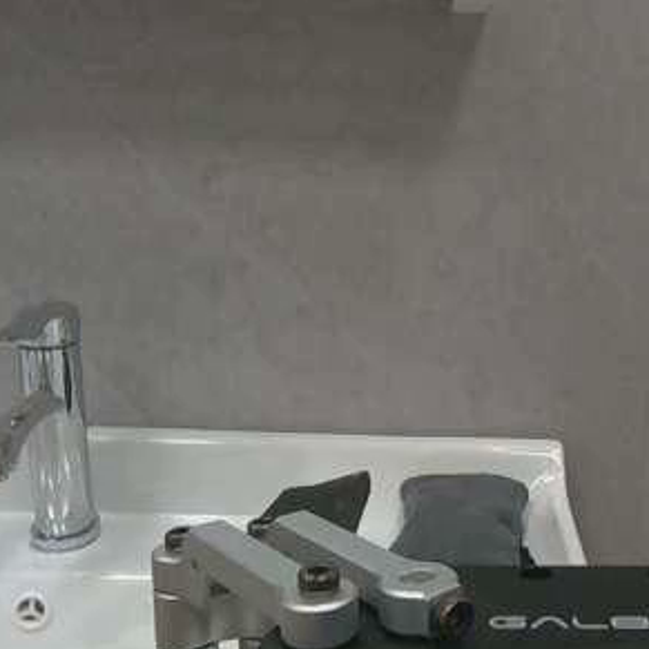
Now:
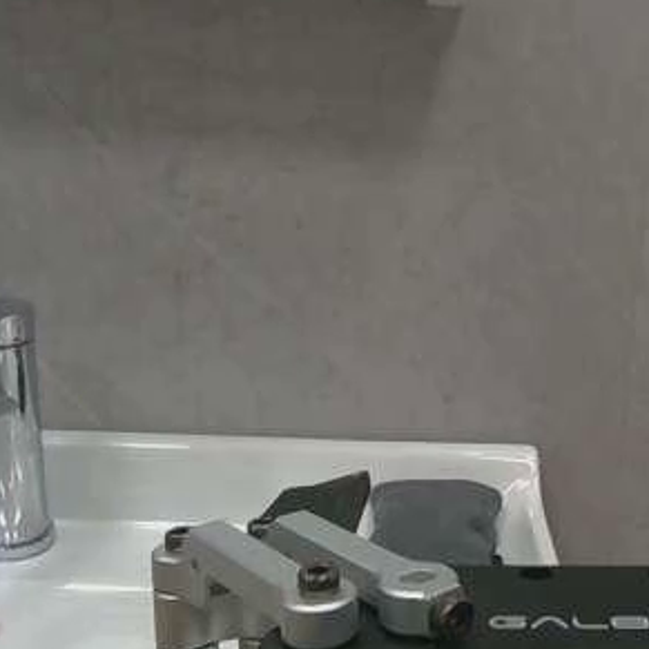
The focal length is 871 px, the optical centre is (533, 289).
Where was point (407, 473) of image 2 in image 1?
[436, 468]
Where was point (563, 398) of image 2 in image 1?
[587, 393]
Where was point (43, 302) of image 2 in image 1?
[87, 304]
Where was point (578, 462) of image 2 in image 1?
[603, 457]
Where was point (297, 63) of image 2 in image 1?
[327, 70]
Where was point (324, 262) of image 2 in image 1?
[354, 263]
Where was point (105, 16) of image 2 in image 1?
[143, 28]
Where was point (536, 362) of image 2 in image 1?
[561, 359]
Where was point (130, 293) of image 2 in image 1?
[168, 294]
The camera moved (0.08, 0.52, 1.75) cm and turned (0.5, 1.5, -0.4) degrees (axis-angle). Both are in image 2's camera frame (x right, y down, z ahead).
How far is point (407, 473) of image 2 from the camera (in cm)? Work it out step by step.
In image 1: (436, 468)
Lens distortion: small
With the camera's turn undone = (436, 468) rotated by (-0.5, -1.5, 0.4) degrees = (411, 476)
Disparity in x = 411 − 407 = 4 px, too small to triangulate
Depth by eye ≈ 71.0 cm
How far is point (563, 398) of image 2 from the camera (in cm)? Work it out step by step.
In image 1: (587, 393)
Lens distortion: small
With the camera's turn undone = (587, 393) rotated by (-0.5, -1.5, 0.4) degrees = (563, 401)
Disparity in y = 401 − 398 = 3 px, too small to triangulate
Depth by eye ≈ 75.1 cm
